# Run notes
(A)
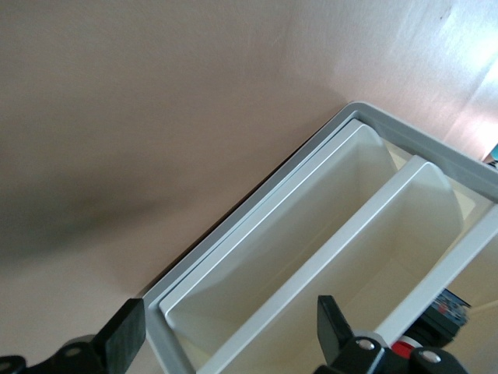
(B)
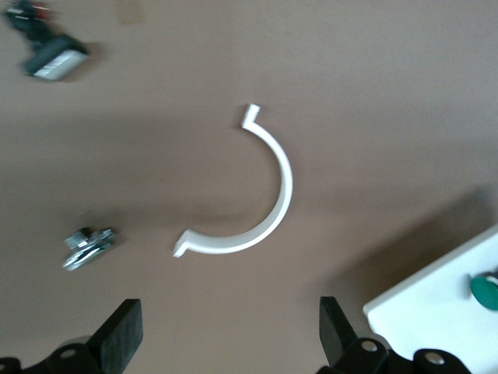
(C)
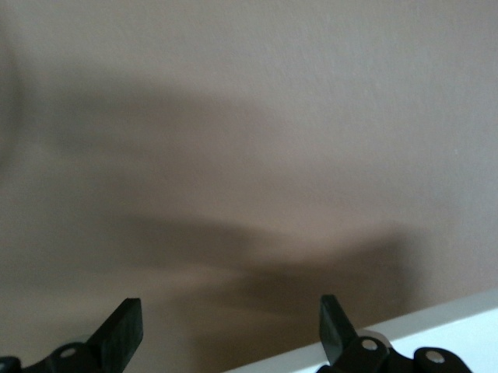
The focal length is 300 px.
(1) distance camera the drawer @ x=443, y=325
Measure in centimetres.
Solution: Around 13.2 centimeters
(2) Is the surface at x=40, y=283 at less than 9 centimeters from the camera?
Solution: No
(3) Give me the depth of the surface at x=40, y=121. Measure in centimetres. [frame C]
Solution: Around 16.5 centimeters
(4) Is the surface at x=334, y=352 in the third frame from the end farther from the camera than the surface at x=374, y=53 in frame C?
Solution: No
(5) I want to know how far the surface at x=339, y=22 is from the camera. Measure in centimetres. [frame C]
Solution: Around 16.1 centimeters
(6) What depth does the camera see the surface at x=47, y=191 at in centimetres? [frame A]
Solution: Around 16.0 centimeters
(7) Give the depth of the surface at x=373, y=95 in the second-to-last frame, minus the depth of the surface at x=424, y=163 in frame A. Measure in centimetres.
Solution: 9.0 centimeters
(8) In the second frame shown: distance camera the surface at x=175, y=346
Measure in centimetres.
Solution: Around 42.4 centimeters
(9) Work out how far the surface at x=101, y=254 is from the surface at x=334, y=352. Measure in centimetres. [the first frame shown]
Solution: Around 17.2 centimeters
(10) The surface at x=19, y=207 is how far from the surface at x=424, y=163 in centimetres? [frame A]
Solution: Around 28.1 centimeters
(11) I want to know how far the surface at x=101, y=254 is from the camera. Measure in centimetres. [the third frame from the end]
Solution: Around 21.5 centimeters
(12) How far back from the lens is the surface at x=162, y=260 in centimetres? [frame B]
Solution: Around 37.5 centimeters
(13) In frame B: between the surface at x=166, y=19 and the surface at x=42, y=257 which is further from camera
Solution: The surface at x=42, y=257
